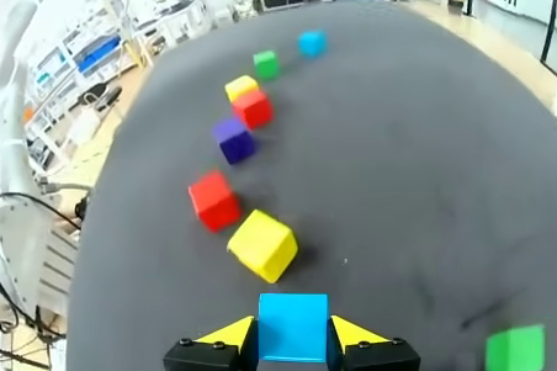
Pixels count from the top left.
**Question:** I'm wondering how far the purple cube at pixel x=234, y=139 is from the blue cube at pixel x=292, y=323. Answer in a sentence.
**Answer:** The purple cube at pixel x=234, y=139 lies at a distance from the blue cube at pixel x=292, y=323 of about 6.9 in.

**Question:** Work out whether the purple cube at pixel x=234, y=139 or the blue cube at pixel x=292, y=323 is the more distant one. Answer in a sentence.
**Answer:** When the purple cube at pixel x=234, y=139 and the blue cube at pixel x=292, y=323 are compared by camera distance, the farther is the purple cube.

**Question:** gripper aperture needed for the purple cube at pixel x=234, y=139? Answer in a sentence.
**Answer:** In reality, the purple cube at pixel x=234, y=139 is 1.2 in wide.

